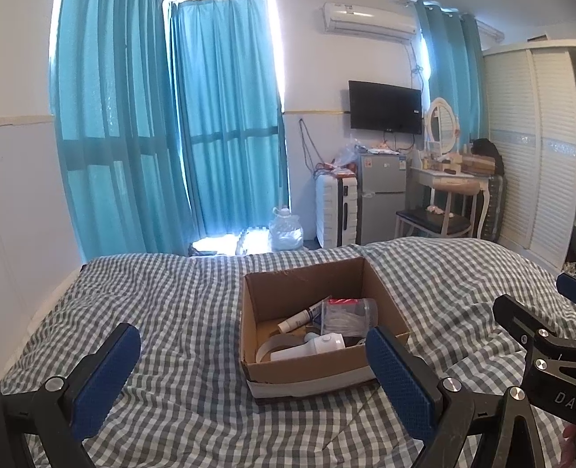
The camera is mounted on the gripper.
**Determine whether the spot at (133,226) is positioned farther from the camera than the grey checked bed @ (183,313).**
Yes

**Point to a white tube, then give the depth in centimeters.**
(299,322), 47.1 centimeters

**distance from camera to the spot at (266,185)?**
That's 252.4 centimeters.

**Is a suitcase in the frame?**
Yes

